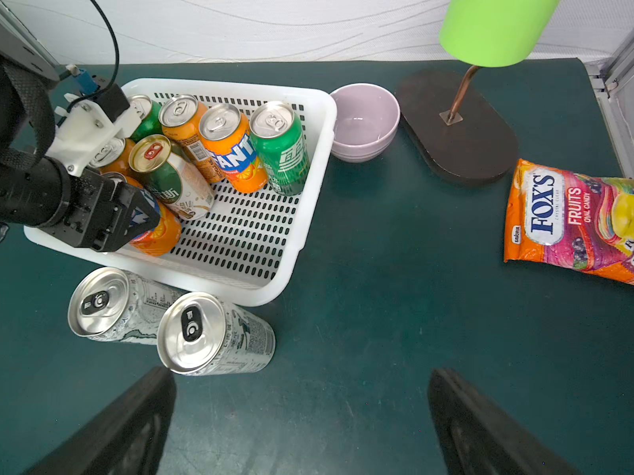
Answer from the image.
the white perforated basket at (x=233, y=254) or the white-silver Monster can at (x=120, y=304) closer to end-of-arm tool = the white-silver Monster can
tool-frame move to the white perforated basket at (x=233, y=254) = left by 9.1 cm, then down by 11.2 cm, then forward by 27.1 cm
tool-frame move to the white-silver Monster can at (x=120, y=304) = left by 14.6 cm, then down by 5.9 cm, then forward by 10.8 cm
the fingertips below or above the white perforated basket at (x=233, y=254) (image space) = below
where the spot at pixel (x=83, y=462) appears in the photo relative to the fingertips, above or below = below
